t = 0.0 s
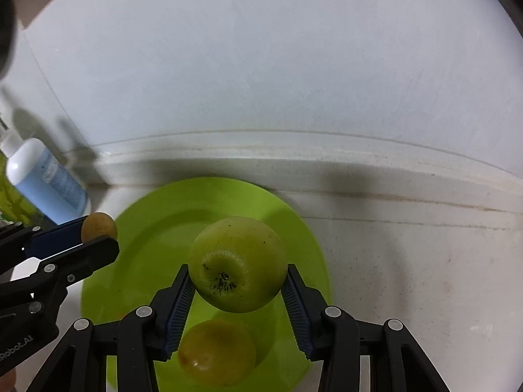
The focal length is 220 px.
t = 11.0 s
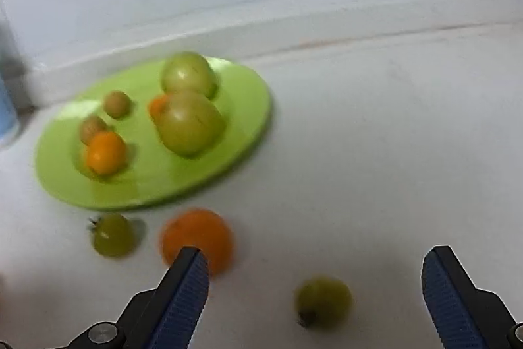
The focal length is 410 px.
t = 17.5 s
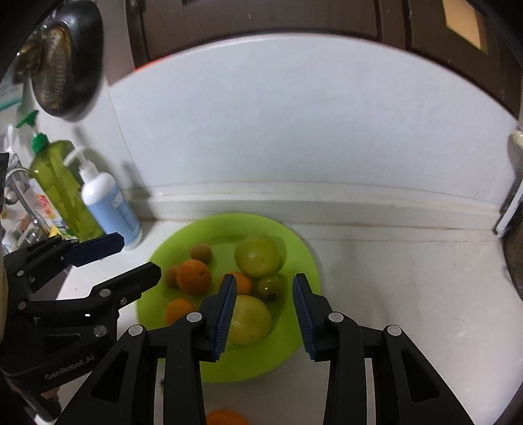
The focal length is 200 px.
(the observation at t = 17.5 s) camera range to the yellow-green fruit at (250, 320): 0.154 m
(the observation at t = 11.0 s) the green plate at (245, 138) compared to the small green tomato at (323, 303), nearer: the small green tomato
